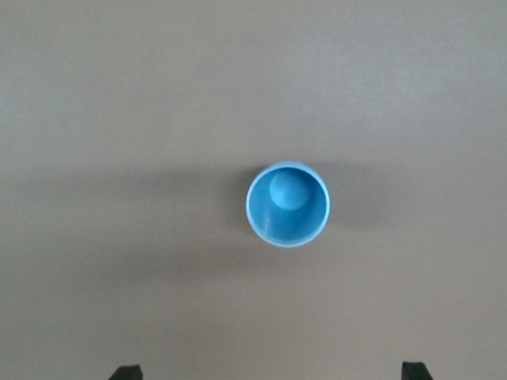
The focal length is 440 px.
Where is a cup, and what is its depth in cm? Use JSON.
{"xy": [288, 198], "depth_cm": 50.1}
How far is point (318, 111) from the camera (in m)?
0.48
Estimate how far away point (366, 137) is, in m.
0.49
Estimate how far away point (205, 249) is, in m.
0.52
